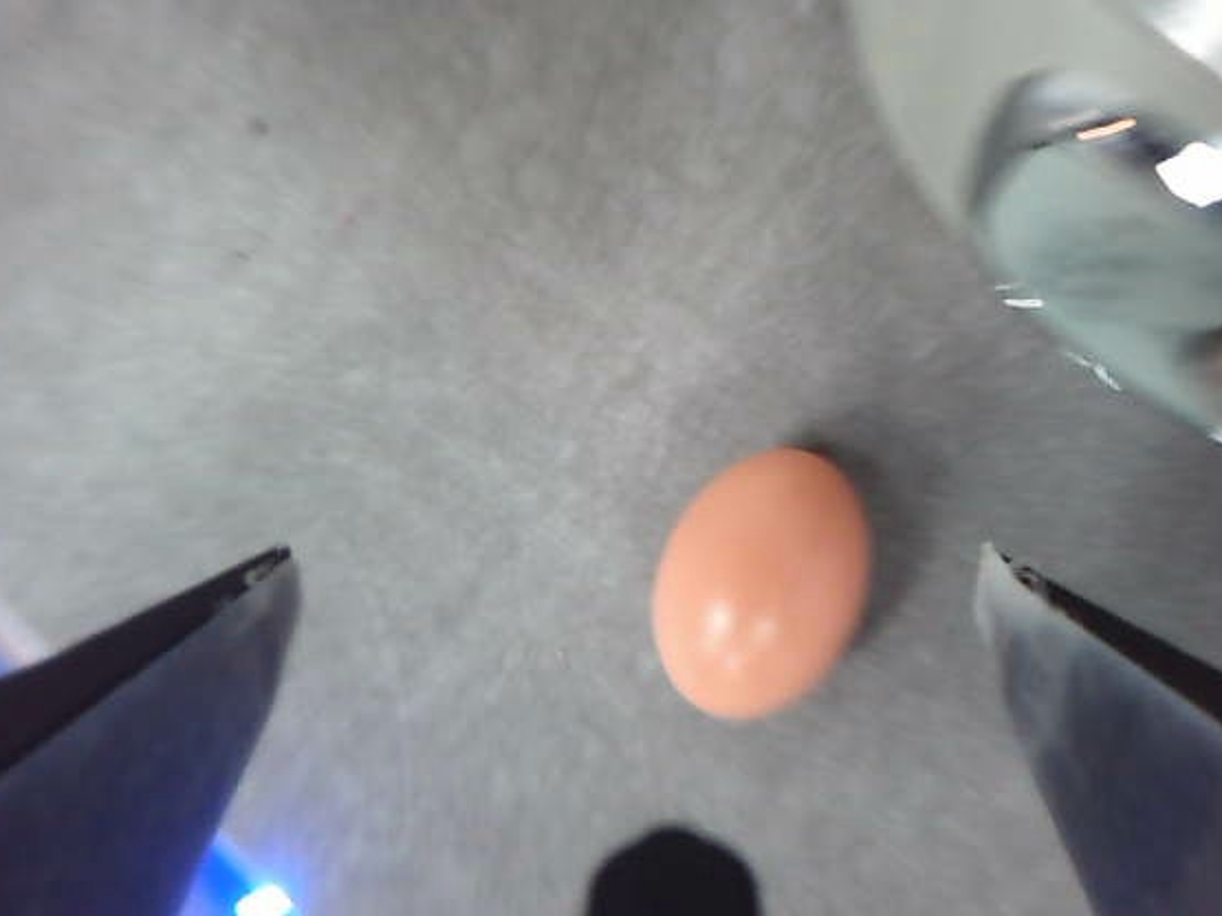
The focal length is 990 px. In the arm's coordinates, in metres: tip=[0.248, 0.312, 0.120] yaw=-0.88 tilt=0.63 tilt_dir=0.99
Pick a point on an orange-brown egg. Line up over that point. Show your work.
Orange-brown egg: pixel (765, 584)
Spot straight below the gripper: (733, 591)
Offset right in the picture ~ 0.008 m
Offset up in the picture ~ 0.001 m
Picture right, in the arm's axes = (cos(yaw), sin(yaw)) = (cos(-0.88), sin(-0.88)) = (0.637, -0.771)
Picture up, in the arm's axes = (-sin(yaw), cos(yaw)) = (0.771, 0.637)
Move = offset right * picture right + offset up * picture up = 0.008 * (0.637, -0.771) + 0.001 * (0.771, 0.637) = (0.006, -0.006) m
New position = tip + move = (0.248, 0.312) + (0.006, -0.006) = (0.254, 0.306) m
Distance to move = sqrt(0.006**2 + (-0.006)**2) = 0.008 m
Already lined up (within 0.02 m)? 0.008 < 0.02, so yes
